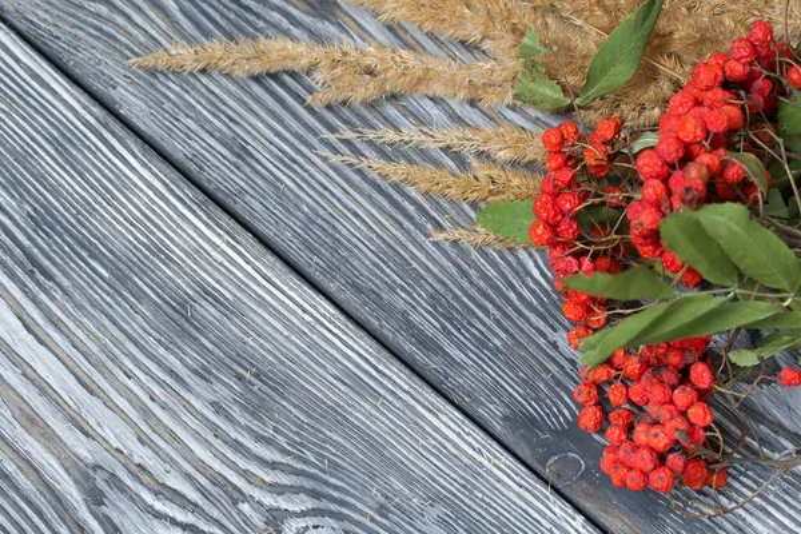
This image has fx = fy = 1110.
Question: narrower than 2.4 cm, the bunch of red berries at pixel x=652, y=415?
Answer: no

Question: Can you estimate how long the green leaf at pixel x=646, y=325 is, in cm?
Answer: about 4.5 cm

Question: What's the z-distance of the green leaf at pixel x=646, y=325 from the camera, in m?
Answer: about 0.317 m

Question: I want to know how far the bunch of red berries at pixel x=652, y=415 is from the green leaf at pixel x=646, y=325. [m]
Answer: about 0.080 m

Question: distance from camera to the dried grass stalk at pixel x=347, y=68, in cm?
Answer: about 41.7 cm

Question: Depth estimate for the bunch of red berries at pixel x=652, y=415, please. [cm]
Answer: about 38.6 cm

